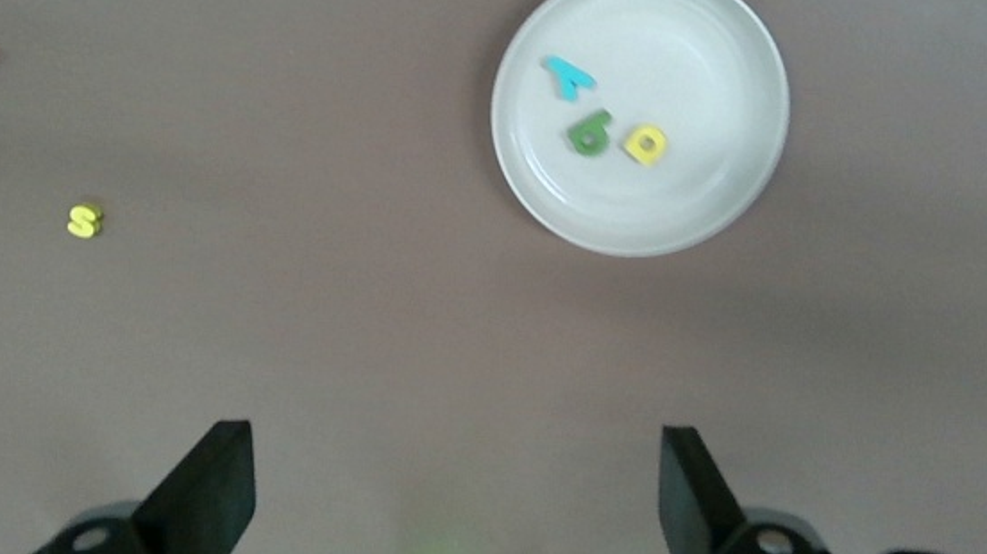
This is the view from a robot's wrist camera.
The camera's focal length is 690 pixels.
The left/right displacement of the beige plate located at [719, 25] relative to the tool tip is 15.4 cm right.
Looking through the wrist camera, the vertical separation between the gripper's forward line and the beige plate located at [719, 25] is 13.3 cm up.
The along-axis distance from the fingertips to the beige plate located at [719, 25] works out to 31.0 cm.
